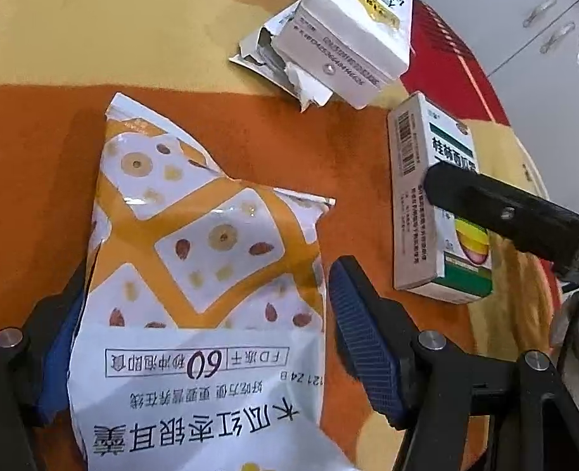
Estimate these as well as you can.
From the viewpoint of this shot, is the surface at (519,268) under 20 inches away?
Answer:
Yes.
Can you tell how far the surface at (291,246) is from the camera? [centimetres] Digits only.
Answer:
12.0
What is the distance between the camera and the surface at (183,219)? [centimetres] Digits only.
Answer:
10.0
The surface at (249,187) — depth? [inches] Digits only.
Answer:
4.4
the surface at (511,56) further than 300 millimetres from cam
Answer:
Yes.
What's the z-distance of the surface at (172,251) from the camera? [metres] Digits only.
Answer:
0.100
